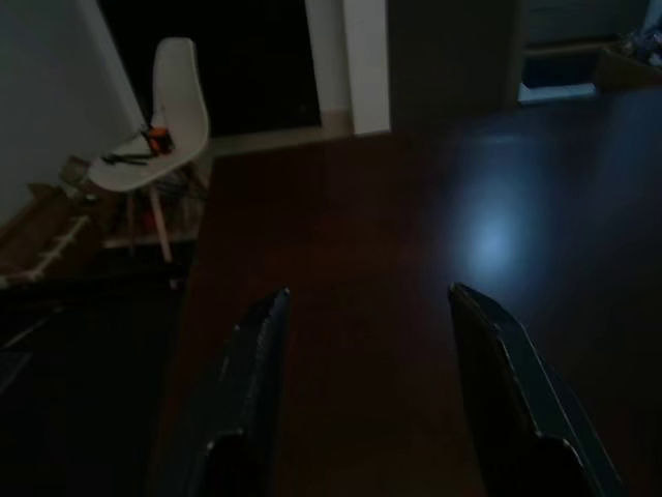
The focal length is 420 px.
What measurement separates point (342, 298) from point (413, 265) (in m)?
0.07

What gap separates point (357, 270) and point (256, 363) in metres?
0.28

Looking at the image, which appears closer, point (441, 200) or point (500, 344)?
point (500, 344)

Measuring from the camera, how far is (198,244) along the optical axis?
0.41 m

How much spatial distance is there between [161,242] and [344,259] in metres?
1.04

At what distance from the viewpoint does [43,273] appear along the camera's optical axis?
1.25 meters

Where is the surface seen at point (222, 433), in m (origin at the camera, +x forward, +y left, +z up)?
(0.064, 0.017, -0.028)

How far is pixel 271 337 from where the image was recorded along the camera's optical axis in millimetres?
87

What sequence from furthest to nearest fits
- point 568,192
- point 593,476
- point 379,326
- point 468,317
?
point 568,192, point 379,326, point 468,317, point 593,476

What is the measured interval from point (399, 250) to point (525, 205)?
0.13 metres

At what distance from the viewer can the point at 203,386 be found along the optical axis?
7.4cm

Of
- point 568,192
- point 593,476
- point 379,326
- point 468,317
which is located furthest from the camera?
point 568,192

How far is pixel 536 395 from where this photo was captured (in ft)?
0.23

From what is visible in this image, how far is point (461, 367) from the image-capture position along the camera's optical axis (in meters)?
0.10

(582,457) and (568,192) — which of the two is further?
(568,192)

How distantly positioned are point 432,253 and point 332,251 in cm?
8.8

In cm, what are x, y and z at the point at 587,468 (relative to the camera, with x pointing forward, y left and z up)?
(6.2, -3.7, -3.2)

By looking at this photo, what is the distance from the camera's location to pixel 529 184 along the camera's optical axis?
0.42 metres

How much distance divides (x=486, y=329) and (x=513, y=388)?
15 mm

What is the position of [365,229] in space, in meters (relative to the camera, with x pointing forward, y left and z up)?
(0.398, -0.029, 0.019)

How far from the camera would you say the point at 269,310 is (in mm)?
94

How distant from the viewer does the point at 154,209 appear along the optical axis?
1.23m

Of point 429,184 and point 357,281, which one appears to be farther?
point 429,184
